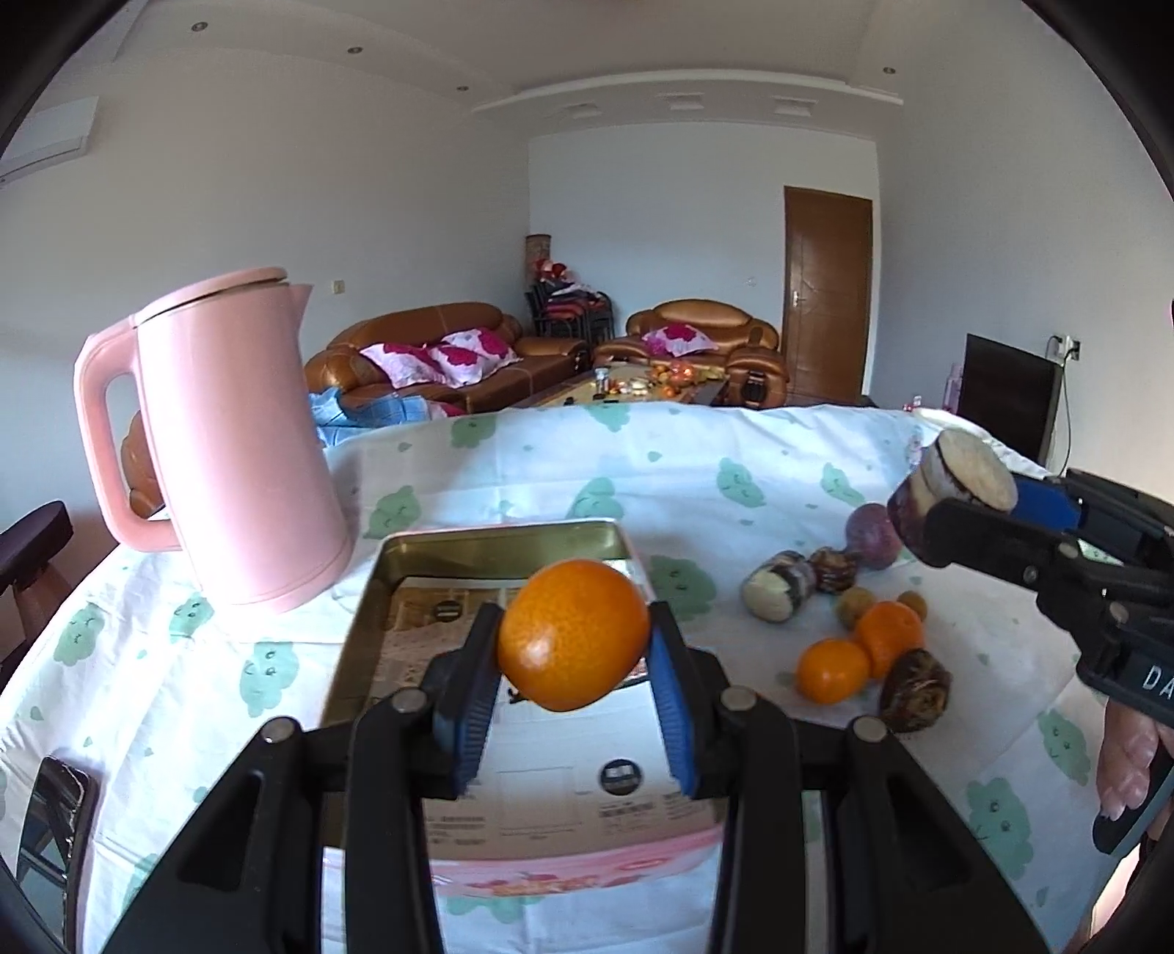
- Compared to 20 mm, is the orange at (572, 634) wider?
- yes
